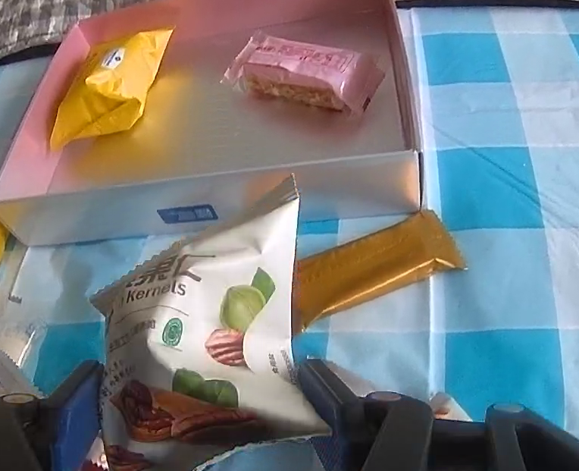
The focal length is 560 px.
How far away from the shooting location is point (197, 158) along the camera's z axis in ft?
1.153

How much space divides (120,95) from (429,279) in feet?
0.747

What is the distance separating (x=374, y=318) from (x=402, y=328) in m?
0.015

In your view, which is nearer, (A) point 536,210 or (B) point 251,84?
(A) point 536,210

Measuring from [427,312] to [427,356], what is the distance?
0.022 metres

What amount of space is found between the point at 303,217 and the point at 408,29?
0.182 meters

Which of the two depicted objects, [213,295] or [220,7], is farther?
[220,7]

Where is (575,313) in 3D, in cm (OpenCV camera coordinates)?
(13.7, 3.6, 24.2)

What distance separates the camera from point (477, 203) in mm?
288

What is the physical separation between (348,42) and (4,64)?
0.347 m

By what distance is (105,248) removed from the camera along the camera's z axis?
325 millimetres

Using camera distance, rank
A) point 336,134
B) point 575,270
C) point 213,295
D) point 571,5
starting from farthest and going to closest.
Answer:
point 571,5 → point 336,134 → point 575,270 → point 213,295

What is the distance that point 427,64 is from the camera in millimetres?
359

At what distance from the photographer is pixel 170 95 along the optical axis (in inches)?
15.57

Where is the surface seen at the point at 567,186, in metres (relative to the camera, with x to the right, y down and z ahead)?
(0.153, -0.026, 0.282)

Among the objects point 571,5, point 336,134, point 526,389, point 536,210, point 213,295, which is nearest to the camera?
point 213,295

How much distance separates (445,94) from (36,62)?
37.5 centimetres

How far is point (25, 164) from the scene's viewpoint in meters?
0.345

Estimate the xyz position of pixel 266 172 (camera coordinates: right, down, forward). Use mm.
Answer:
(-11, -31, 274)

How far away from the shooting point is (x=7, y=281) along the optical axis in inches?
13.13

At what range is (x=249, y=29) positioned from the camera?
0.421 m

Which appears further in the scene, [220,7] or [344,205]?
[220,7]

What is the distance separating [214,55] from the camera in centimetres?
41.2
